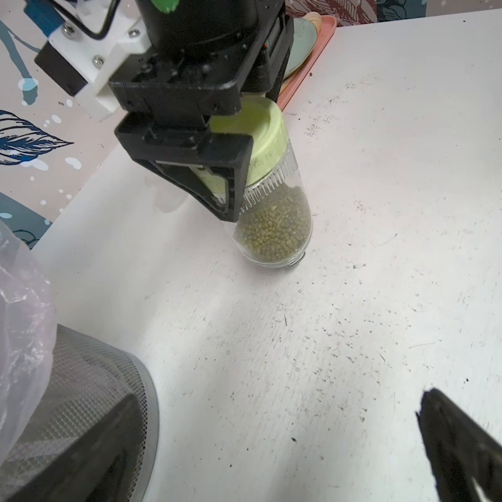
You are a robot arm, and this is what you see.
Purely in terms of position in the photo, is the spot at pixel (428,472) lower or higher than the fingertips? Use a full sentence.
In the photo, the spot at pixel (428,472) appears lower than the fingertips.
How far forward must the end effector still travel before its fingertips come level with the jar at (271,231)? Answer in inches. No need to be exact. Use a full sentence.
Only counting the approach direction, the jar at (271,231) is forward of the fingertip plane by 6 in.
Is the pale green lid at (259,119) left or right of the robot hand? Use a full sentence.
With the gripper as reference, the pale green lid at (259,119) sits to the left.
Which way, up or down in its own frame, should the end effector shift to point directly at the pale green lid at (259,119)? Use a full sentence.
To aim directly at the pale green lid at (259,119), the end effector must shift, in its own frame, up.
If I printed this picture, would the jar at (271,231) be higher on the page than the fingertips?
Yes.
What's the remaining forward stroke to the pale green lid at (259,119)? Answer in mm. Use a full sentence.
Along where the gripper points, the separation between its tips and the pale green lid at (259,119) is 153 mm.
